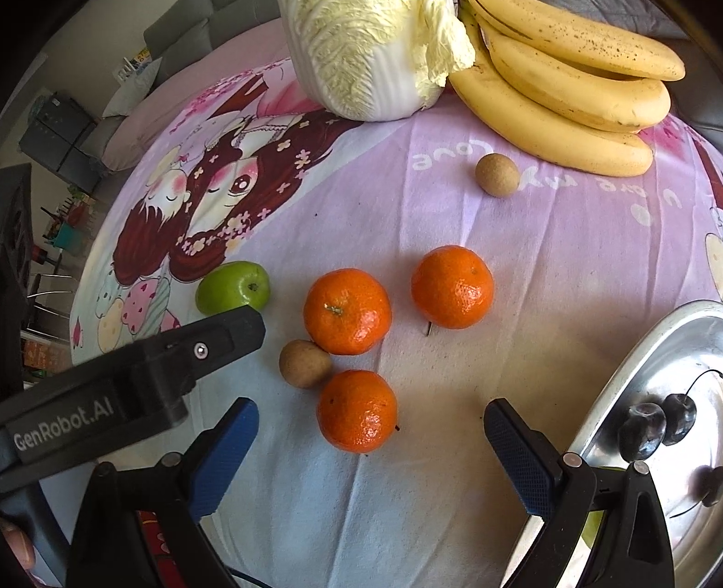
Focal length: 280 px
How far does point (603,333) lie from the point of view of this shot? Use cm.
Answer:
Close to 10 cm.
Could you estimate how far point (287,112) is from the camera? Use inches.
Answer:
Close to 9 in.
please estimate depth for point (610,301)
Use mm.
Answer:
Depth: 102 mm.
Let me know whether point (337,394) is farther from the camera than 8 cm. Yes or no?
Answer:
yes
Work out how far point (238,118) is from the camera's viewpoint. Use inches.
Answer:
Approximately 10 in.
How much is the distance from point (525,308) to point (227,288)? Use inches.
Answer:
It's about 6 in.
